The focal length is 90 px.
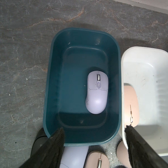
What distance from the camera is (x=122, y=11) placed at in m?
0.312

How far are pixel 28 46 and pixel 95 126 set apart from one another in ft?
0.926

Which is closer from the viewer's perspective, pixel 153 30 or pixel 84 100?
pixel 84 100

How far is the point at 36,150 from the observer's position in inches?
9.03

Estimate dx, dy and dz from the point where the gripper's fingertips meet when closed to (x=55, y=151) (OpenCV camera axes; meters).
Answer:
(-0.035, 0.006, -0.012)

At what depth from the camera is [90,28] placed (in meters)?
0.299

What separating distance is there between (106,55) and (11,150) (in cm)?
33.6

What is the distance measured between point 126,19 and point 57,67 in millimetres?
281

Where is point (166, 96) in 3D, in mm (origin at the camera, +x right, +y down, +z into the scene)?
(238, 33, 245)

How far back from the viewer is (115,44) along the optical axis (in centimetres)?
22.4

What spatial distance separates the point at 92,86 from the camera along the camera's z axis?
0.242 m

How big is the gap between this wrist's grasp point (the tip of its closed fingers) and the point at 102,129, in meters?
0.159

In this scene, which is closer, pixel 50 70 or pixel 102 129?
pixel 50 70

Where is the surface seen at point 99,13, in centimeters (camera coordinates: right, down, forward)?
(5.4, -22.5, 30.7)

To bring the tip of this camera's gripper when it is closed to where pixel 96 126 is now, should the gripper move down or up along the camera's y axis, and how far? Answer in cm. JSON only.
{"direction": "down", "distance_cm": 6.0}

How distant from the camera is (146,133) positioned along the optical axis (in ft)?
0.860

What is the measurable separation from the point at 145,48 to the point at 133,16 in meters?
0.167

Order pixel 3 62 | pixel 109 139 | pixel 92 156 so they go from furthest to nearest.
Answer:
1. pixel 3 62
2. pixel 92 156
3. pixel 109 139

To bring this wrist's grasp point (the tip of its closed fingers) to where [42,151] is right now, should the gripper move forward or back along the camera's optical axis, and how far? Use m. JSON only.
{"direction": "back", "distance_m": 0.024}

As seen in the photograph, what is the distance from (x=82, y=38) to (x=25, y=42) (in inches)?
6.46

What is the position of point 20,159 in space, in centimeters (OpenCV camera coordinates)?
(-14.9, 16.8, 25.3)

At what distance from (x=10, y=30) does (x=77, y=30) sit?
0.202 m

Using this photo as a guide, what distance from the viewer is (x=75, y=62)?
0.916 ft

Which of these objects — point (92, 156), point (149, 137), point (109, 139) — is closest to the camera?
point (109, 139)

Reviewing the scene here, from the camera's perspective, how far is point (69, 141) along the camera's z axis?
0.202m

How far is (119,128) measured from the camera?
217 millimetres
